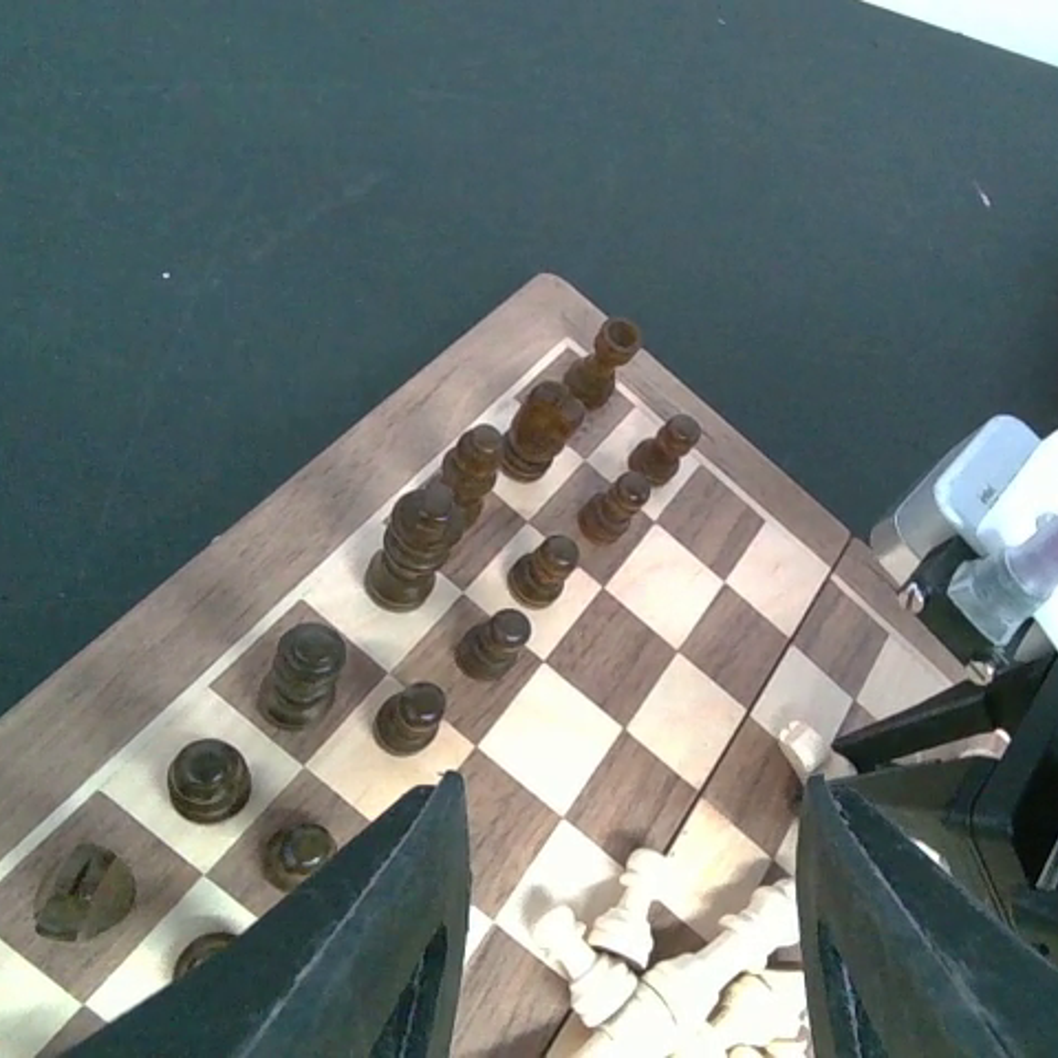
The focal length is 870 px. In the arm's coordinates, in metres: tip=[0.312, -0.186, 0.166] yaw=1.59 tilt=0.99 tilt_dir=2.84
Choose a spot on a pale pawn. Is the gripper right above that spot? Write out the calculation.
Pale pawn: at (620, 931)
Spot straight below the gripper: (376, 909)
Error right in the image ~ 0.052 m
Error up in the image ~ -0.005 m
Image right, in the arm's axes = (cos(yaw), sin(yaw)) = (cos(1.59), sin(1.59)) = (-0.019, 1.000)
Image up, in the arm's axes = (-sin(yaw), cos(yaw)) = (-1.000, -0.019)
Move = error right * image right + error up * image up = 0.052 * (-0.019, 1.000) + (-0.005) * (-1.000, -0.019) = (0.004, 0.052) m
New position = tip + move = (0.312, -0.186) + (0.004, 0.052) = (0.316, -0.134) m
Distance to move = sqrt(0.004**2 + 0.052**2) = 0.052 m
Lined up (within 0.02 m)? 0.052 >= 0.02, so no
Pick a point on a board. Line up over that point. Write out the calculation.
Board: at (732, 618)
Spot straight below the gripper: (376, 909)
Error right in the image ~ 0.094 m
Error up in the image ~ 0.087 m
Image right, in the arm's axes = (cos(yaw), sin(yaw)) = (cos(1.59), sin(1.59)) = (-0.019, 1.000)
Image up, in the arm's axes = (-sin(yaw), cos(yaw)) = (-1.000, -0.019)
Move = error right * image right + error up * image up = 0.094 * (-0.019, 1.000) + 0.087 * (-1.000, -0.019) = (-0.089, 0.092) m
New position = tip + move = (0.312, -0.186) + (-0.089, 0.092) = (0.223, -0.094) m
Distance to move = sqrt((-0.089)**2 + 0.092**2) = 0.128 m
Lined up already (within 0.02 m)? 0.128 >= 0.02, so no
